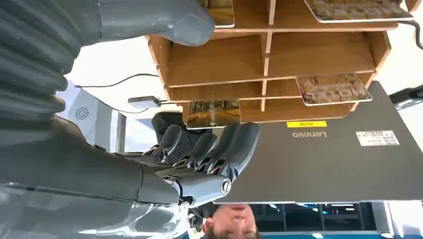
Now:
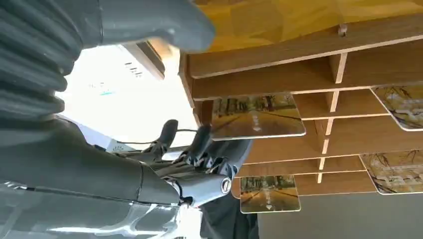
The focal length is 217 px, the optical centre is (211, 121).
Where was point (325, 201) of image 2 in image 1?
[274, 144]
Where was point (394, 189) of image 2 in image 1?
[317, 101]
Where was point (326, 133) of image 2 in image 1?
[266, 51]
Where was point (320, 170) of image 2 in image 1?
[263, 95]
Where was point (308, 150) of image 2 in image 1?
[252, 74]
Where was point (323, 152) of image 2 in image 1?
[265, 74]
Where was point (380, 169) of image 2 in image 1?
[310, 87]
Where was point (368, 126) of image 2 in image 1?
[307, 54]
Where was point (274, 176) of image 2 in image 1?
[222, 101]
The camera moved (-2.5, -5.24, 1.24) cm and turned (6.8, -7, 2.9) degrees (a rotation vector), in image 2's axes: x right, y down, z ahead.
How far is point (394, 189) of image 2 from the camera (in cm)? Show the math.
Same point in image 1: (317, 101)
Lens distortion: small
Without the rotation = (317, 101) rotated by (-6.8, 7, -2.9) degrees = (351, 120)
Shift in y = 120 - 189 = -69 px
Pixels from centre = 120 - 121 = -1 px
Depth = (focal length · move down - pixels from centre · move ahead) / shift = (217 · (-5.24) - (-1) · 1.24) / (-69) = (-1137.08 - (-1.24)) / (-69) = -1135.84 / (-69) = 16.5 cm
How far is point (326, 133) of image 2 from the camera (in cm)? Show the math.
Same point in image 1: (266, 51)
Lens distortion: small
Without the rotation = (266, 51) rotated by (-6.8, 7, -2.9) degrees = (290, 73)
Shift in y = 73 - 133 = -60 px
Pixels from centre = 73 - 121 = -48 px
Depth = (focal length · move down - pixels from centre · move ahead) / shift = (217 · (-5.24) - (-48) · 1.24) / (-60) = (-1137.08 - (-59.52)) / (-60) = -1077.56 / (-60) = 18.0 cm
